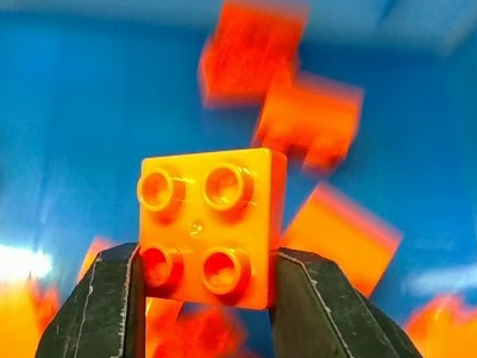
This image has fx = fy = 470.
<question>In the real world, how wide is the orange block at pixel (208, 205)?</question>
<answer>3.4 cm</answer>
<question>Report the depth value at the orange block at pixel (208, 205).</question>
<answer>9.9 cm</answer>
